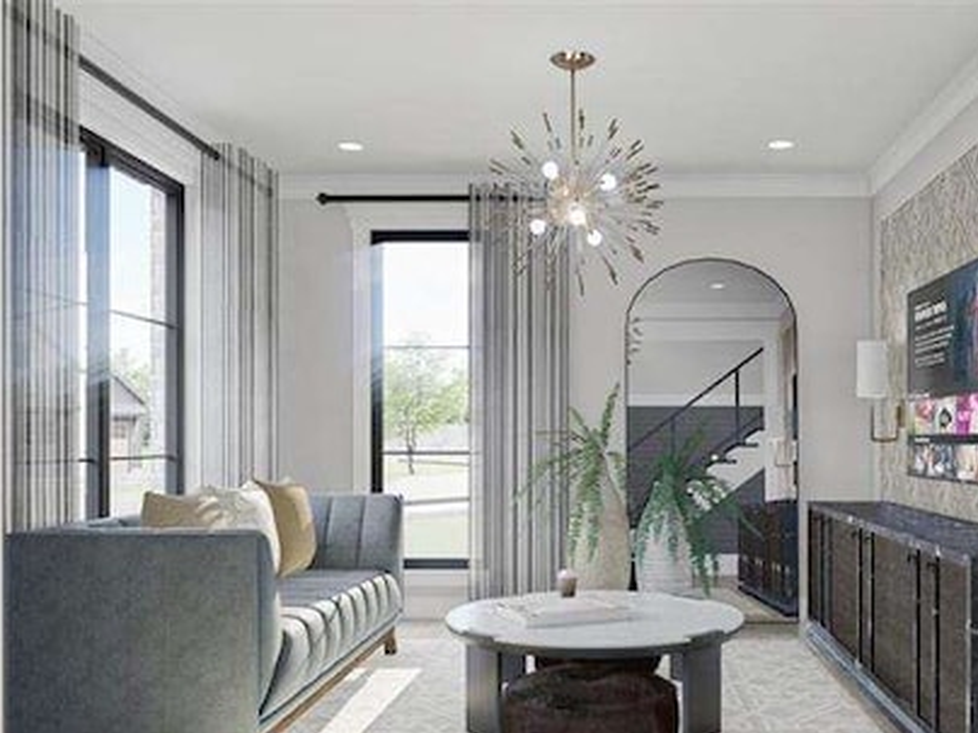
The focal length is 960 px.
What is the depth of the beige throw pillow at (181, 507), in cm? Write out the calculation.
Edge pixels: (140, 509), (222, 512)
Physical size ~ 31.1 cm
Size in the image = sqrt((222 - 140)**2 + (512 - 509)**2) = 82 px
Distance = focal length * physical size / size in the image = 960 * 31.1 / 82 = 364.1 cm
